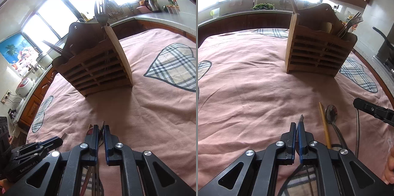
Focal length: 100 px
Operator: Which object has the greater depth, the fork at x=301, y=119 or the spot at x=223, y=47? Tell me briefly.
Robot: The spot at x=223, y=47, it's more distant.
Operator: Please report how much more distance separates the camera from the spot at x=337, y=68 than from the spot at x=301, y=152. (in inches) Tell me briefly.
Robot: Estimated 6.7 inches.
Operator: What's the camera's distance to the spot at x=357, y=32 (inches)? Tell me briefly.
Robot: Maybe 25.9 inches.
Operator: how far apart the spot at x=296, y=43 and the fork at x=301, y=119
(in inches) Tell me briefly.
Robot: Best guess: 5.6 inches.
Operator: camera to the spot at x=332, y=46 distance pls
(in inches) Tell me briefly.
Robot: The depth is 7.1 inches.
Operator: How far is the spot at x=366, y=113 from me, looking through this camera (inches)? Tell me briefly.
Robot: Maybe 8.1 inches.
